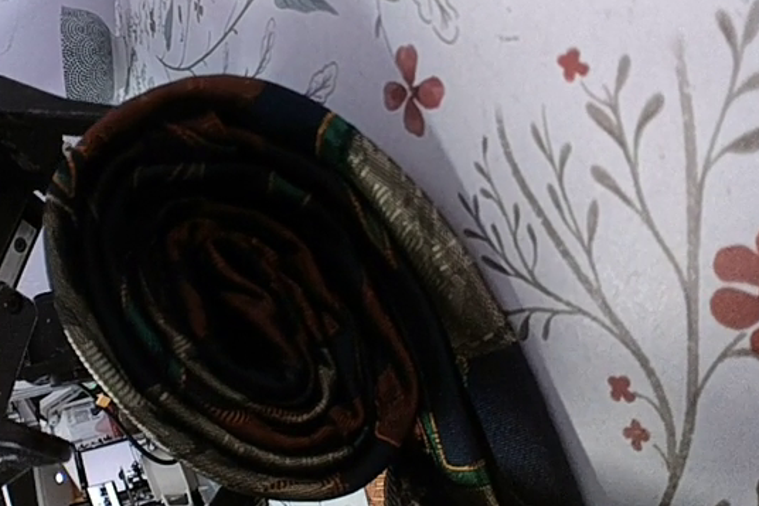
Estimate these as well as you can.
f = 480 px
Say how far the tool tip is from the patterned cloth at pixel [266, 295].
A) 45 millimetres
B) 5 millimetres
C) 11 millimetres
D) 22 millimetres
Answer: A
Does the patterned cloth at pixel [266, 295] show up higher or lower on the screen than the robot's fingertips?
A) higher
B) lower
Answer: A
